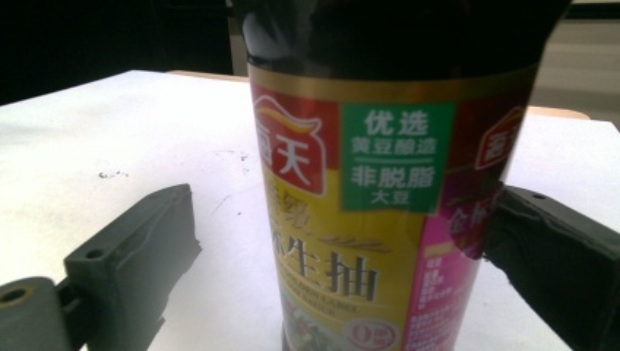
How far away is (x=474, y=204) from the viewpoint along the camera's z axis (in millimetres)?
54

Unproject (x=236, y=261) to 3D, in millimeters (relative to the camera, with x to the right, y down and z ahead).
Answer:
(-45, 53, 197)

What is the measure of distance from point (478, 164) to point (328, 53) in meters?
0.029

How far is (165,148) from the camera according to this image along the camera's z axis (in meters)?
0.343

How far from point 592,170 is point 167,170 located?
1.255 feet

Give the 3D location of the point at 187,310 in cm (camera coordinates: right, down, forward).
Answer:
(-6.4, 7.2, 16.8)

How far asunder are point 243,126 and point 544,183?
0.309m

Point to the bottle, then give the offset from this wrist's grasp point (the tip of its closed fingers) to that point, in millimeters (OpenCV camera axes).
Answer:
[366, 220], offset (1, 1, -60)

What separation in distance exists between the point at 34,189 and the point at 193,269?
200mm

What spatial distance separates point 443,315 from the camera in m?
0.068

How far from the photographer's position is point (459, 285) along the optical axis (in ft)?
0.214

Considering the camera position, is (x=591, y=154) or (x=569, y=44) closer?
(x=591, y=154)

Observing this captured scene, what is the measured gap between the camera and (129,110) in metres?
0.459

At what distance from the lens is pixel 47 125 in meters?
0.421

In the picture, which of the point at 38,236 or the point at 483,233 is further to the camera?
the point at 38,236

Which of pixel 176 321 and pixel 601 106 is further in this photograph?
pixel 601 106

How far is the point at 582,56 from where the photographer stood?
3.971ft

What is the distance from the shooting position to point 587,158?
29.1 centimetres
